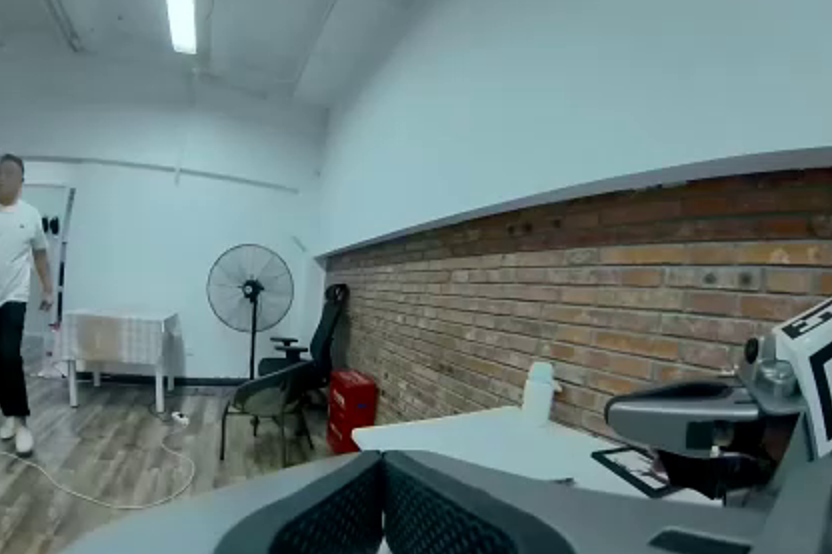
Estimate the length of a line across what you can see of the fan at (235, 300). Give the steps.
Actual span ~ 70.2 cm
Endpoints: (207, 285), (276, 322)
Span in the image = sqrt((276 - 207)**2 + (322 - 285)**2) = 78 px
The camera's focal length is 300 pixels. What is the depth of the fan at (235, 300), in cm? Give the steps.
Depth = focal length * actual span / span in the image = 300 * 70.2 / 78 = 270.0 cm
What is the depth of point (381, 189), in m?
1.71
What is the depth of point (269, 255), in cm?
269.0
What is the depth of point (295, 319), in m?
2.98
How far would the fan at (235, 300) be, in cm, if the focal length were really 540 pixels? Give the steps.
Depth = focal length * actual span / span in the image = 540 * 70.2 / 78 = 486.0 cm
